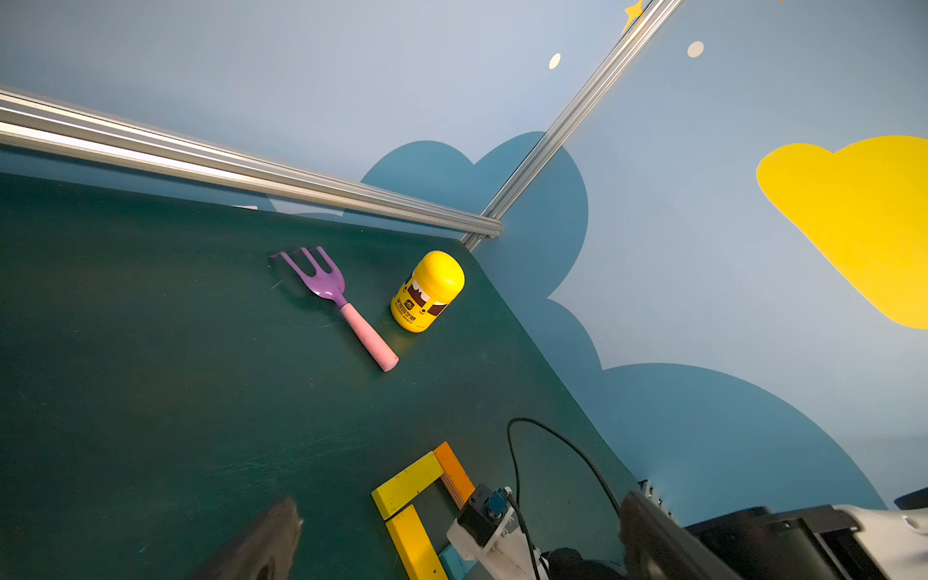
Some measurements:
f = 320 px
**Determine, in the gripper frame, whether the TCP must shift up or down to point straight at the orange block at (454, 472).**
down

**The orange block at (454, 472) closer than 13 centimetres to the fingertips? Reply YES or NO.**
NO

